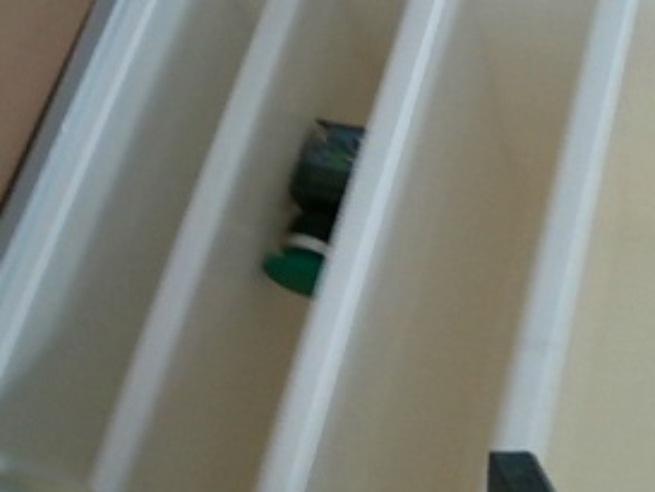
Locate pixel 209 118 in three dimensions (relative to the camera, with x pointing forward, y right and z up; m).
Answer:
(0.461, -0.059, 0.064)

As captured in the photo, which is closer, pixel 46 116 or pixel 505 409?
pixel 505 409

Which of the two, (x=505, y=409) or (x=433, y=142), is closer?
(x=505, y=409)

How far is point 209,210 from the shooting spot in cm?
35.1

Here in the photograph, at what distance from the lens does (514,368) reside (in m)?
0.290

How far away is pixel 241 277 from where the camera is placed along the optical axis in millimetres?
385

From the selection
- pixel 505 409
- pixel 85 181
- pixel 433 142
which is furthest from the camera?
pixel 85 181

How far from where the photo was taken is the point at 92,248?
390mm

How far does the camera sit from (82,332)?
1.293 ft

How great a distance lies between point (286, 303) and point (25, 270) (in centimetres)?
12.4

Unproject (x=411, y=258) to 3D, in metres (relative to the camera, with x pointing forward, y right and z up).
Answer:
(0.338, 0.030, -0.004)

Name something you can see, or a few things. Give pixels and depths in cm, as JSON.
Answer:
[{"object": "button", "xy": [310, 224], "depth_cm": 42.4}]

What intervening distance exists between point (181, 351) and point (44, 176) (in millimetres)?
92

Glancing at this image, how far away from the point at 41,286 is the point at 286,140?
0.119 m

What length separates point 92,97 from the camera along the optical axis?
0.380 meters

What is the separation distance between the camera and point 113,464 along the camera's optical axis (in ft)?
1.040

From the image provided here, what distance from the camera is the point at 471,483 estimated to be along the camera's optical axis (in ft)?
1.121

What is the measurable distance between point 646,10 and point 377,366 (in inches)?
6.51
